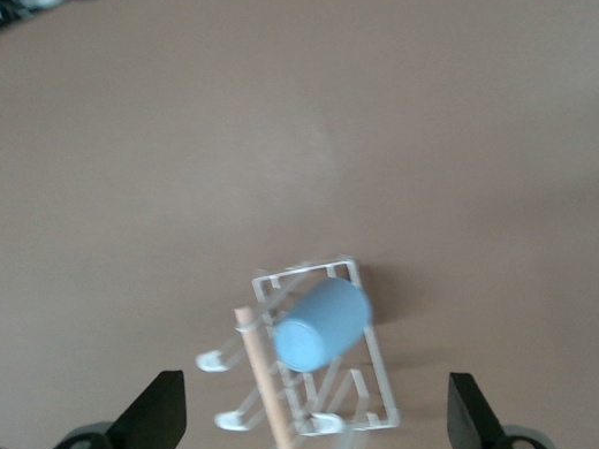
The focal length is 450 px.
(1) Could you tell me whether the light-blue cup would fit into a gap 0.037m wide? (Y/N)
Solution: N
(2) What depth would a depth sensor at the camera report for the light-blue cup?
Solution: Around 0.413m
